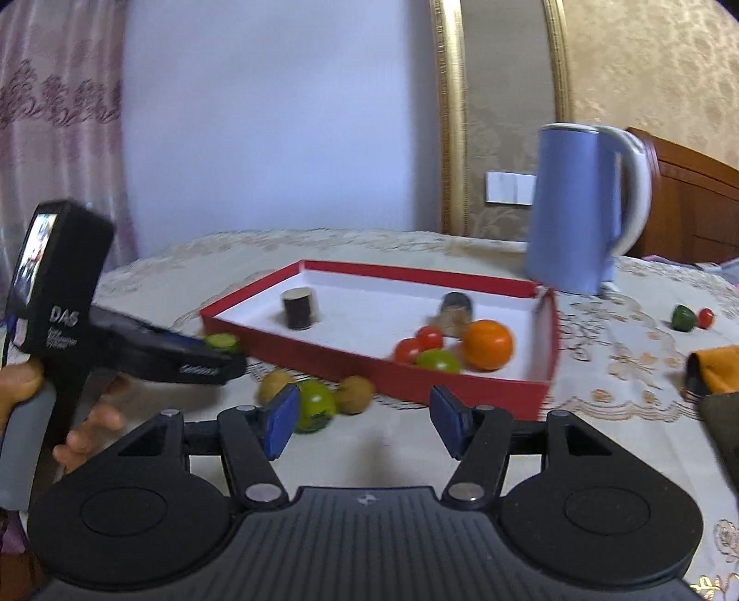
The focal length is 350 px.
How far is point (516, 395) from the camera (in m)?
0.198
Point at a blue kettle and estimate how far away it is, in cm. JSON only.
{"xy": [578, 230], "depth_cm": 38.3}
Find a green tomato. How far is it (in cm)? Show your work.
Location: (317, 399)
Opposite edges: (315, 431), (318, 381)
Span in the image = √((318 - 315)² + (431 - 381)²) = 50 px
Real span ≈ 3.2 cm
Distance = focal length · real span / span in the image = 350 · 3.2 / 50 = 22.4 cm
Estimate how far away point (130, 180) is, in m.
1.103
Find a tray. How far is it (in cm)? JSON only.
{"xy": [370, 307], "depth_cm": 38.5}
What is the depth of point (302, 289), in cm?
35.0
